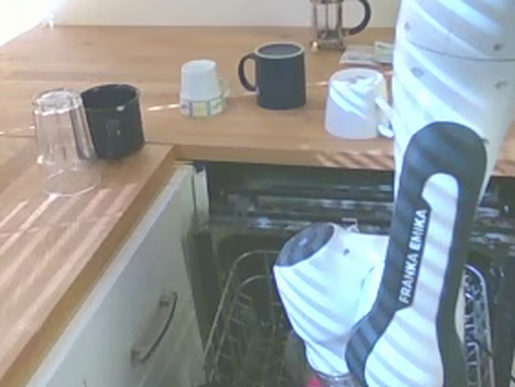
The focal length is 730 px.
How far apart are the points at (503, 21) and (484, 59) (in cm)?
3.1
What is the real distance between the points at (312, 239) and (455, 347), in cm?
17.5
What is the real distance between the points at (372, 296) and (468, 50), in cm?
23.5
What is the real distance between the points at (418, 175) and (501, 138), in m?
0.073
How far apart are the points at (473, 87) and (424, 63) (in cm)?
4.2
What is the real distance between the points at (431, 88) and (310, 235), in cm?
22.0
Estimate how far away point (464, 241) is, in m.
0.567
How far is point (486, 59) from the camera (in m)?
0.558
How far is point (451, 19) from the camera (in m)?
0.558
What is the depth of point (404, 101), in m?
0.594
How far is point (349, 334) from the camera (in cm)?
70.7
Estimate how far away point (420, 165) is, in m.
0.565
